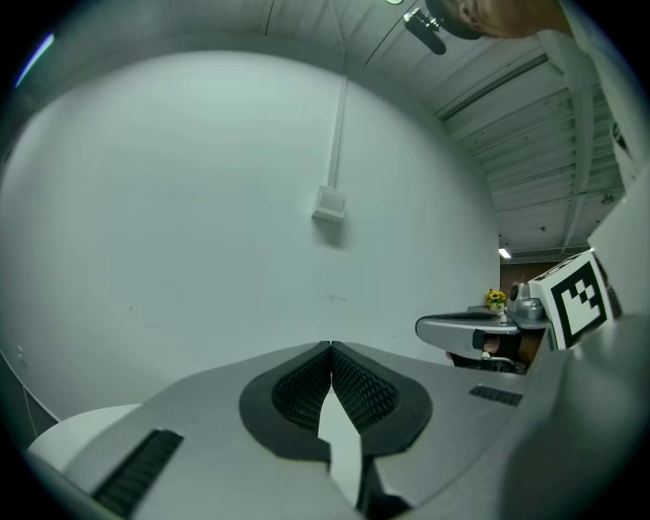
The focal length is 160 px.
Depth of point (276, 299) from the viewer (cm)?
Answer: Roughly 40.0 cm
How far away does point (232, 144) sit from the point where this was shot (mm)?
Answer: Roughly 381 mm
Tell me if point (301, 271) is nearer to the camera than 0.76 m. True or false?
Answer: True
